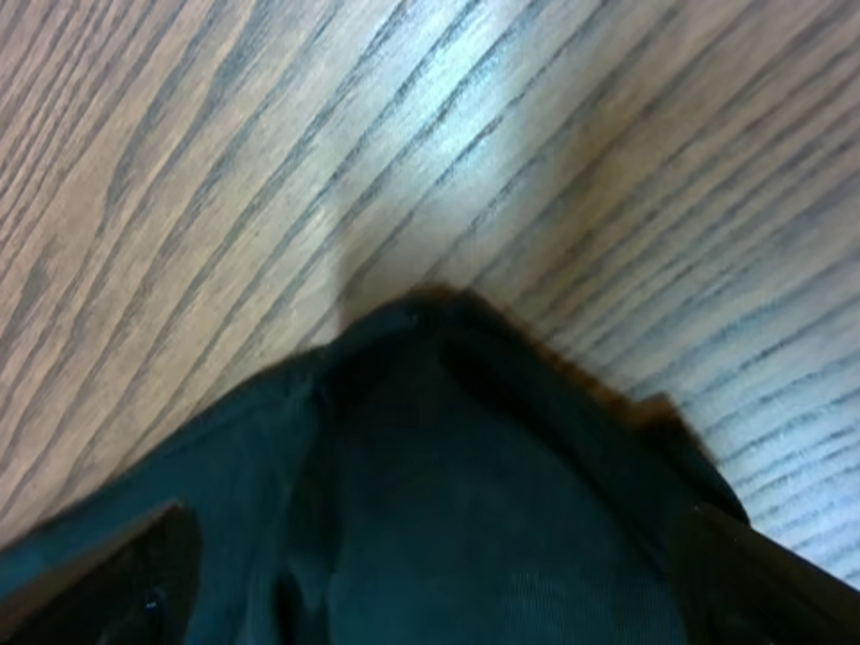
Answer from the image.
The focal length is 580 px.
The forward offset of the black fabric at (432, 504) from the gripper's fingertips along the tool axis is 42 mm.
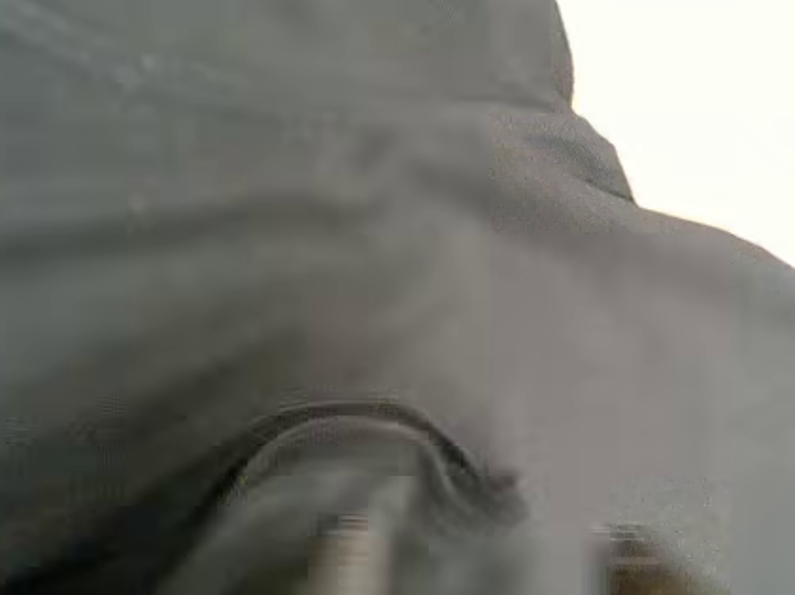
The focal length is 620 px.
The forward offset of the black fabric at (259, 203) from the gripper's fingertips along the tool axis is 94 mm.
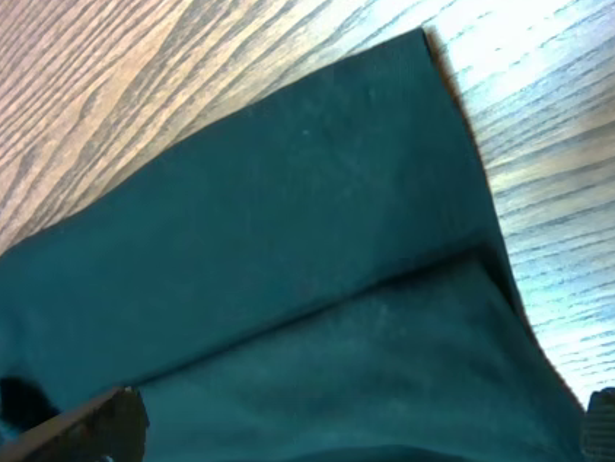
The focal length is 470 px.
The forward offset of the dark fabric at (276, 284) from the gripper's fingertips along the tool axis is 141 mm.
